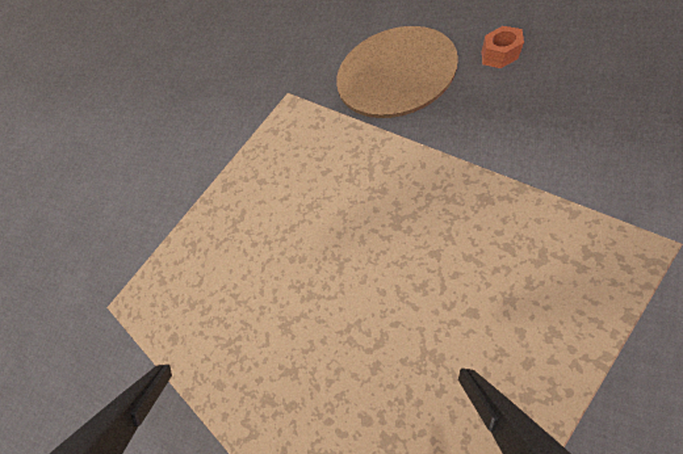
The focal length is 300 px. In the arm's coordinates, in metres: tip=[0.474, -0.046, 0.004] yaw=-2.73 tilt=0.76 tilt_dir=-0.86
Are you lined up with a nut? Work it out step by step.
Nut: pixel (506, 53)
Where the gripper would land if lowered vertically: (335, 373)
Gap right in the picture ≈ 0.125 m
Gap up in the picture ≈ 0.236 m
Picture right, in the arm's axes = (cos(yaw), sin(yaw)) = (cos(-2.73), sin(-2.73)) = (-0.916, -0.400)
Picture up, in the arm's axes = (-sin(yaw), cos(yaw)) = (0.400, -0.916)
Move = gap right × picture right + gap up × picture up = 0.125 × (-0.916, -0.400) + 0.236 × (0.400, -0.916) = (-0.020, -0.266) m
Target = tip + move = (0.474, -0.046) + (-0.020, -0.266) = (0.454, -0.312) m
Distance to move = √((-0.020)² + (-0.266)²) = 0.267 m
Lined up (within 0.02 m)? 0.267 ≥ 0.02, so no
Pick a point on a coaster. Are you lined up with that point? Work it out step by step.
Coaster: pixel (397, 71)
Where the gripper would land if lowered vertically: (335, 373)
Gap right in the picture ≈ 0.044 m
Gap up in the picture ≈ 0.254 m
Picture right, in the arm's axes = (cos(yaw), sin(yaw)) = (cos(-2.73), sin(-2.73)) = (-0.916, -0.400)
Picture up, in the arm's axes = (-sin(yaw), cos(yaw)) = (0.400, -0.916)
Move = gap right × picture right + gap up × picture up = 0.044 × (-0.916, -0.400) + 0.254 × (0.400, -0.916) = (0.061, -0.250) m
Target = tip + move = (0.474, -0.046) + (0.061, -0.250) = (0.535, -0.296) m
Distance to move = √(0.061² + (-0.250)²) = 0.257 m
Lined up (within 0.02 m)? 0.257 ≥ 0.02, so no
